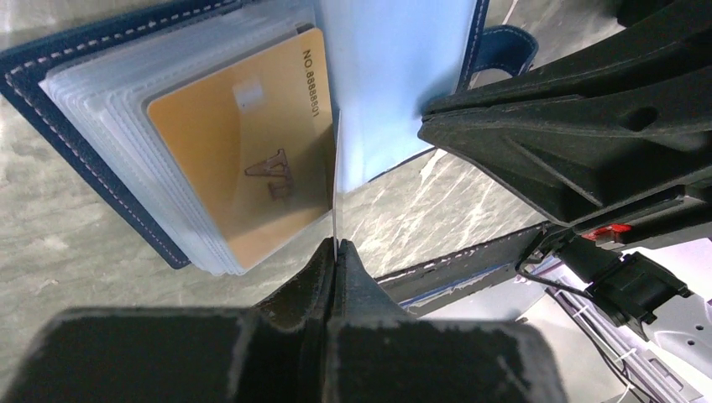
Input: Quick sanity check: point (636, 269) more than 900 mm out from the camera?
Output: No.
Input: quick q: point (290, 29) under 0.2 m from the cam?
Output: Yes.
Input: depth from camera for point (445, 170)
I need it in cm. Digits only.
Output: 23.2
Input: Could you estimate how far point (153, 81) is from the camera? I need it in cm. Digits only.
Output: 8.7
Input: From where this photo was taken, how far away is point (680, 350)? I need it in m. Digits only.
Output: 0.382
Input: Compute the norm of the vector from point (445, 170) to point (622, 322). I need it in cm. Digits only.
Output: 37.8
